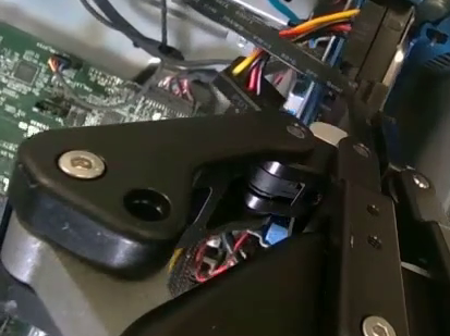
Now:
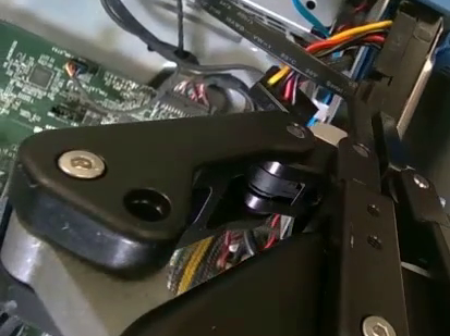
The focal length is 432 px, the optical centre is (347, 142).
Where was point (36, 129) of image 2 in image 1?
[21, 125]
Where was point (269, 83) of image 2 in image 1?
[234, 73]
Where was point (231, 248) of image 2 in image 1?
[211, 244]
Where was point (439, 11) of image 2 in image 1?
[410, 0]
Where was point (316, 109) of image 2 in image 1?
[284, 100]
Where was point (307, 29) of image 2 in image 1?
[284, 22]
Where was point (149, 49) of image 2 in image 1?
[135, 45]
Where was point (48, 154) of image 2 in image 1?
on the gripper
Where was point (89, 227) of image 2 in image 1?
on the gripper
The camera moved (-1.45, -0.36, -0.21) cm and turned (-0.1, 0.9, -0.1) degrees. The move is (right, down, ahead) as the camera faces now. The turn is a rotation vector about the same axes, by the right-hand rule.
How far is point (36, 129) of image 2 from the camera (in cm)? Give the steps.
Match in image 1: (21, 125)
Lens distortion: too large to triangulate
Depth ~ 27.0 cm
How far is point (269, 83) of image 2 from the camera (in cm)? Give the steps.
Match in image 1: (234, 73)
Lens distortion: small
With the camera's turn undone = (234, 73) rotated by (0.1, -0.9, 0.1) degrees = (227, 72)
Parallax in x = 227 - 269 = -42 px
Pixels from centre = 227 - 347 = -120 px
Depth = (focal length * move right - pixels from centre * move ahead) / parallax = (432 * (-1.45) - (-120) * (-0.21)) / (-42) = (-626.4 - 25.2) / (-42) = -651.6 / (-42) = 15.5 cm
